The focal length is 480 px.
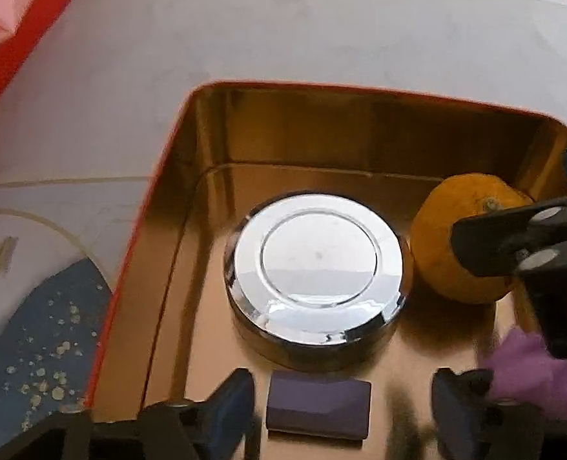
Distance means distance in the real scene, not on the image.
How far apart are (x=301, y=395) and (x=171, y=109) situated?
21.0cm

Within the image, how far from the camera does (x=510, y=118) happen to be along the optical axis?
0.679 feet

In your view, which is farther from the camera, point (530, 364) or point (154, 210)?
point (154, 210)

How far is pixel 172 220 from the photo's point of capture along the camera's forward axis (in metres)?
0.20

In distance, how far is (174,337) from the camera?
19.6cm

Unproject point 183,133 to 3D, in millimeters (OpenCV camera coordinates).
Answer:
(-43, -41, 201)

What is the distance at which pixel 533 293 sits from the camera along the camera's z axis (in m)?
0.08

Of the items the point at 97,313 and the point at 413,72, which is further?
the point at 413,72

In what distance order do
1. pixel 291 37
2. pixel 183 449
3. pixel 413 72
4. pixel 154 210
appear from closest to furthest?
pixel 183 449 < pixel 154 210 < pixel 413 72 < pixel 291 37

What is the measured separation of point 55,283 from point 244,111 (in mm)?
125

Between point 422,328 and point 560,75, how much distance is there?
0.920ft

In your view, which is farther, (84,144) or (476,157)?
(84,144)

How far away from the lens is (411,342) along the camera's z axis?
0.20 metres

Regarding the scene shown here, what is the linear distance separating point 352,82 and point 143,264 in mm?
212

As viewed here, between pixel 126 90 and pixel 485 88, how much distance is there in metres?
0.26

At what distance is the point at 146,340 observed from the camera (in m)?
0.18

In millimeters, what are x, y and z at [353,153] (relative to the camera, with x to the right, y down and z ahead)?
(35, -39, 242)

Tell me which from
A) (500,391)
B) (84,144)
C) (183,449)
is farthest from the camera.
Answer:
(84,144)

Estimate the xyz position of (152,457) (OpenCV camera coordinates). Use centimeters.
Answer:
(-2.5, 4.0, 7.8)

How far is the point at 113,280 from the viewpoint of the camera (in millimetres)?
222

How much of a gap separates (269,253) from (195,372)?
0.186 feet

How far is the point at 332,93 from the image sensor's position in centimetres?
21.4

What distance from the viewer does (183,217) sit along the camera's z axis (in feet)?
0.71
